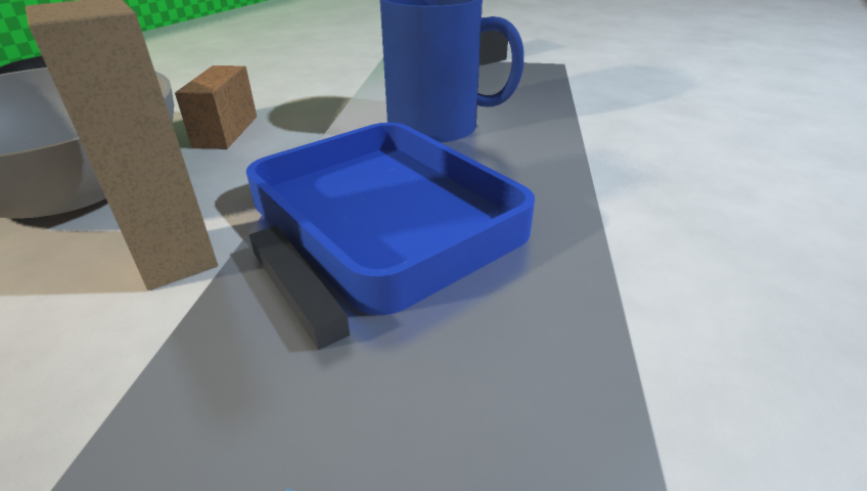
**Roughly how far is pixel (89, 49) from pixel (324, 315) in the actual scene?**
about 14.9 centimetres

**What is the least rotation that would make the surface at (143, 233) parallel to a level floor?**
about 90 degrees

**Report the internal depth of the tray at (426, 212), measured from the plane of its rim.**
about 2.0 centimetres

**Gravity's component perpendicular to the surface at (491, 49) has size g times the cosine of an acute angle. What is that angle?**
about 90 degrees

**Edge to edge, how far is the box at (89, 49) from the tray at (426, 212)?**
about 3.9 centimetres

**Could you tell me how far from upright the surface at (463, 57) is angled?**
about 0 degrees

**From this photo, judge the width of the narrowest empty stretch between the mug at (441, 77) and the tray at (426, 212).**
about 2.5 centimetres

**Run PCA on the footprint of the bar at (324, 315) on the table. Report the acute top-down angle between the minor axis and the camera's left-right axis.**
about 34 degrees

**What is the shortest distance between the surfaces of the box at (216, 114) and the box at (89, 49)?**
about 12.3 centimetres

